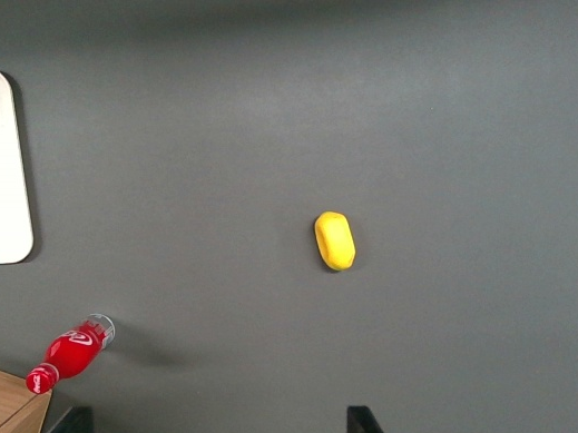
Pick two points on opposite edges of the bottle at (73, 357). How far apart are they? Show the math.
Real size ≈ 5.2 cm
Edges: (55, 339), (84, 368)
Size in pixels = √((84 - 55)² + (368 - 339)²) = 41 px
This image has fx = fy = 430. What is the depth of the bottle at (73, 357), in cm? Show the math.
Depth = focal length × real size / size in pixels = 430 × 5.2 / 41 = 54.5 cm
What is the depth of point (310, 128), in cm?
59.6
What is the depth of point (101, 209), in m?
0.609
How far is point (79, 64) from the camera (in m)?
0.577
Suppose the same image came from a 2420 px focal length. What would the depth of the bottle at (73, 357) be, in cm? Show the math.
Depth = focal length × real size / size in pixels = 2420 × 5.2 / 41 = 306.9 cm
